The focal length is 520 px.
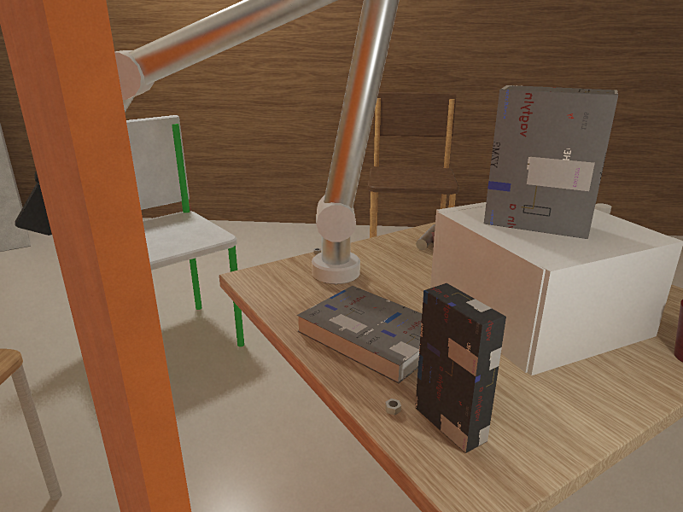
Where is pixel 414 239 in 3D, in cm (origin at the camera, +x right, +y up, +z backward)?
(17.6, 4.0, -124.7)

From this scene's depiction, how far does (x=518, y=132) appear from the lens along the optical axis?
783 millimetres

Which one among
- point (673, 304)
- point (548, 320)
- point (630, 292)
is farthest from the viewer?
point (673, 304)

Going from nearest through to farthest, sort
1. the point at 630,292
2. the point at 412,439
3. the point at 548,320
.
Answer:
1. the point at 412,439
2. the point at 548,320
3. the point at 630,292

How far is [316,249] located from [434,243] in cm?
32.6

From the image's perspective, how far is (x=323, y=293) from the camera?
39.27 inches

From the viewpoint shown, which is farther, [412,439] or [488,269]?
[488,269]

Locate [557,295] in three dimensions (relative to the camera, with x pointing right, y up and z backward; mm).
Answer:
(299, -55, -717)

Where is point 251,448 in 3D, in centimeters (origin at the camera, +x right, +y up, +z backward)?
(-27.3, -58.3, -156.6)

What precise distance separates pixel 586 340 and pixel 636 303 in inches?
4.00

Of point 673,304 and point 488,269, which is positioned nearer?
point 488,269

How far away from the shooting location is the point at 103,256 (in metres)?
0.214

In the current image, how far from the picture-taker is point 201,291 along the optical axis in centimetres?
248.8

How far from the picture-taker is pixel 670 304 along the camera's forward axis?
37.69 inches

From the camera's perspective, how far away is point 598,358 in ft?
2.628

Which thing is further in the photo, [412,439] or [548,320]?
[548,320]

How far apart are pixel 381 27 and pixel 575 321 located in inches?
21.96

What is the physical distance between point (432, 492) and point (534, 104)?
1.805 feet

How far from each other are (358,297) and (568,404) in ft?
1.224

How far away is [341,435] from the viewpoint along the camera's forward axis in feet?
5.298

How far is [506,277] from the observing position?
772 millimetres

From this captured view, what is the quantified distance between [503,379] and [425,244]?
47.2 centimetres

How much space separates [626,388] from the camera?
73.5 centimetres
